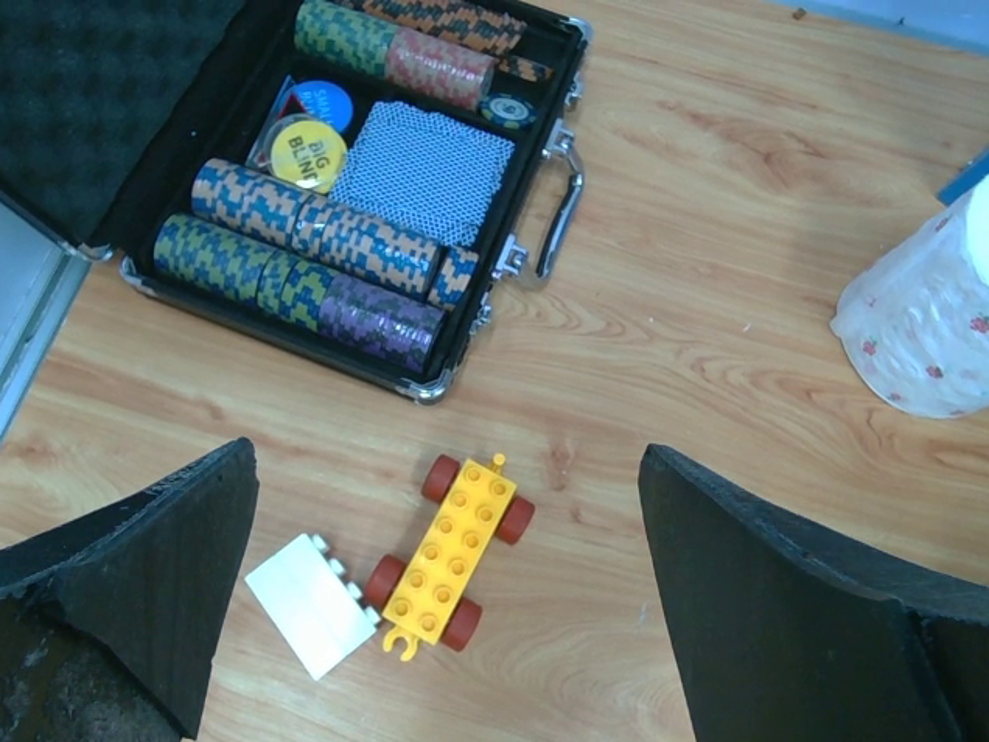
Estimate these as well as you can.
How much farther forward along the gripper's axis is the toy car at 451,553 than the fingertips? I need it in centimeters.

About 7.4 cm

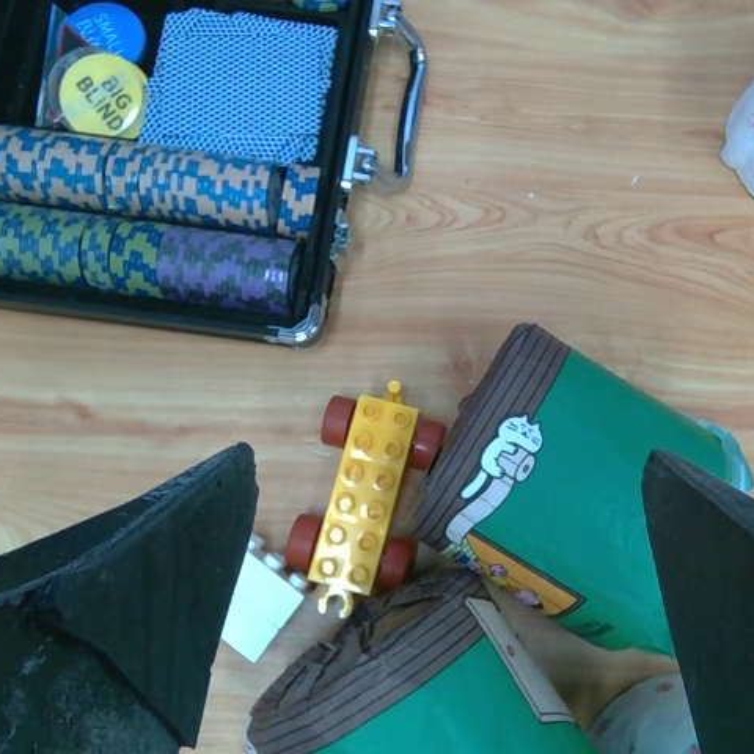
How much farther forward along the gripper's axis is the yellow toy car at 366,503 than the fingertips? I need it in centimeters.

About 8.6 cm

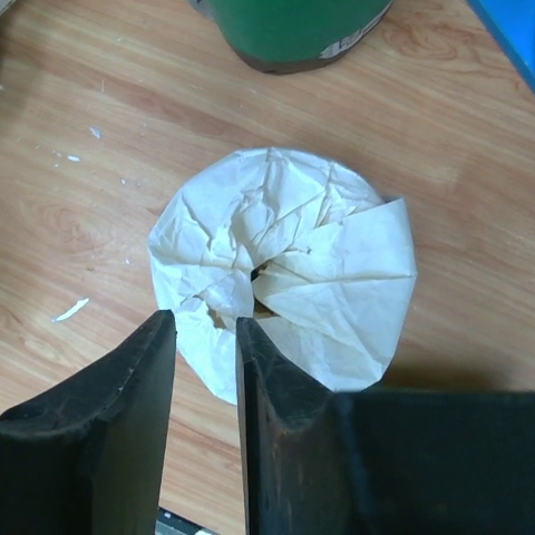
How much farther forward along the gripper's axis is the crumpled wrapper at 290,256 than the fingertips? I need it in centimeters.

About 5.0 cm

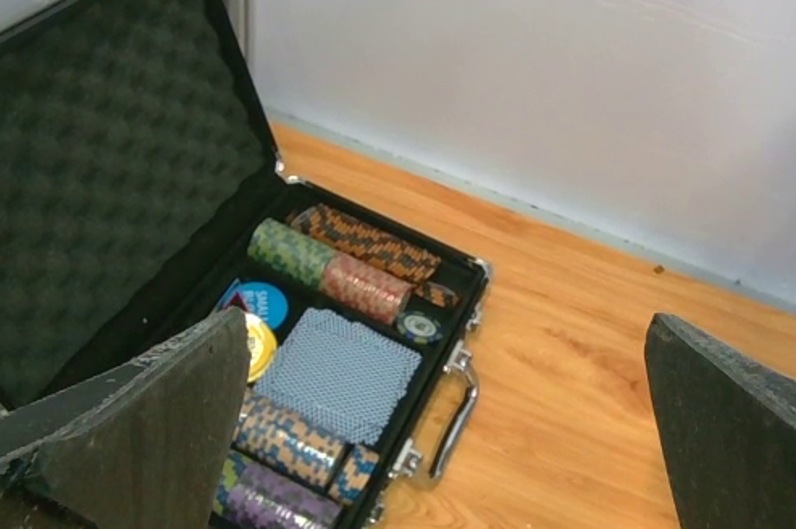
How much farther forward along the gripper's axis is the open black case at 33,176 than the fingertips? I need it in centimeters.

About 22.1 cm

